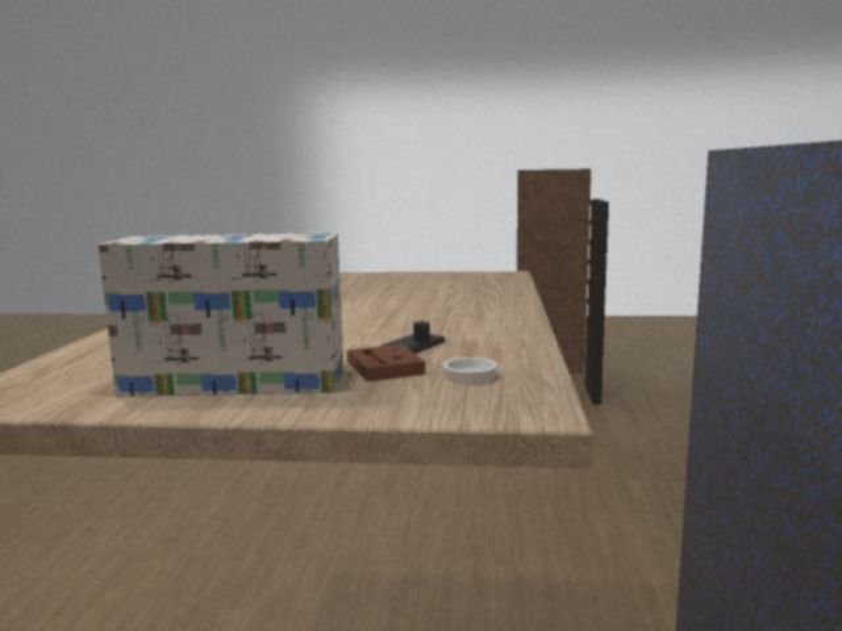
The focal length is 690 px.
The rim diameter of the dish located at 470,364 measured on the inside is 0.04 m.
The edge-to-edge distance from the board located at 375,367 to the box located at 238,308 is 0.01 m.
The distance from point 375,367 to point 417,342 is 0.12 m.
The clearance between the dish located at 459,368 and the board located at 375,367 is 0.02 m.
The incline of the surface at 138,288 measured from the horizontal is 90 deg.
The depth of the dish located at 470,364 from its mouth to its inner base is 0.01 m.
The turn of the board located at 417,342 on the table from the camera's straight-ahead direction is 35 deg.
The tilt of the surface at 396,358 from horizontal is 1 deg.
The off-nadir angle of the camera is 78 deg.
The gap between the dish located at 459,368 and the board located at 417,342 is 0.07 m.
